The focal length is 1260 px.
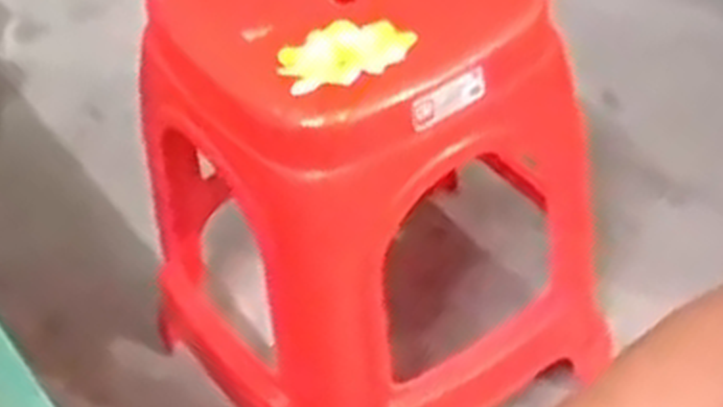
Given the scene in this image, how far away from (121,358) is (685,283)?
0.66 meters

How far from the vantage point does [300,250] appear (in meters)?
1.07

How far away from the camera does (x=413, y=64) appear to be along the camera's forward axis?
1011 millimetres

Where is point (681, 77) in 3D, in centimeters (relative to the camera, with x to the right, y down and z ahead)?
(42.0, -16.5, 164.0)

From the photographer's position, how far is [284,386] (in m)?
1.20

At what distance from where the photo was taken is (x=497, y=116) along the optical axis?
1057mm

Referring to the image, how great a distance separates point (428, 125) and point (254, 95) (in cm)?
14.3

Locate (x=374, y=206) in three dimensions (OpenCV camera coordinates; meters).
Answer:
(0.011, 0.002, 1.063)

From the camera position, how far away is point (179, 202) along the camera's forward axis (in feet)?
4.24

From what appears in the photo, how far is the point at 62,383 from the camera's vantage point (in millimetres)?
1483

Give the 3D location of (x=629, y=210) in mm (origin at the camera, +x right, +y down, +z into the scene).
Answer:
(325, 8, 1518)

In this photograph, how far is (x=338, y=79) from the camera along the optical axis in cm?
100.8

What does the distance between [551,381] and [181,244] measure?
42.0 centimetres

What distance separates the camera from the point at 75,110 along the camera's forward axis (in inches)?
68.97

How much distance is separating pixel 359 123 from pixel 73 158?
2.626 feet

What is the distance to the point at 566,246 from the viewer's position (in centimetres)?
124.9

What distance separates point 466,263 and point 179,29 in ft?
2.01

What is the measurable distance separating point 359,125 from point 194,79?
15.5 centimetres
